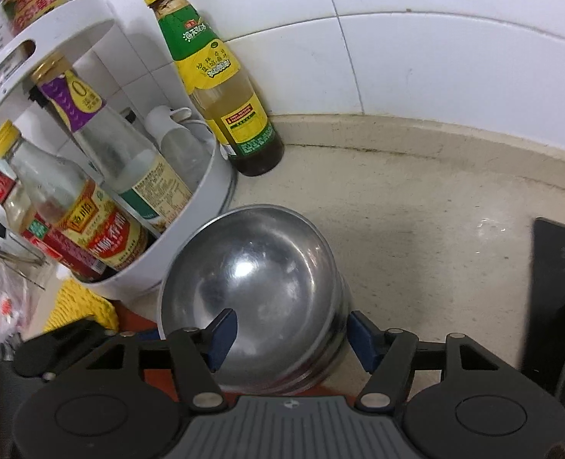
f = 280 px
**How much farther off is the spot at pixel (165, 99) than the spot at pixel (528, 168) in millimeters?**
From the viewpoint, the spot at pixel (165, 99) is farther than the spot at pixel (528, 168) by approximately 214 mm.

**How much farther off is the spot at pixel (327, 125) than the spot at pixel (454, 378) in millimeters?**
From the viewpoint, the spot at pixel (327, 125) is farther than the spot at pixel (454, 378) by approximately 273 mm.

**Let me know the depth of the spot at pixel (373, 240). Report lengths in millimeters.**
The camera is separated from the spot at pixel (373, 240) by 258 mm.

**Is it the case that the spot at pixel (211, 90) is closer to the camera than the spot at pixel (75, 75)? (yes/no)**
No

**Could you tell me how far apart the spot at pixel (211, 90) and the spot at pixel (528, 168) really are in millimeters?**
The 3D distance between the spot at pixel (211, 90) and the spot at pixel (528, 168) comes to 349 mm.

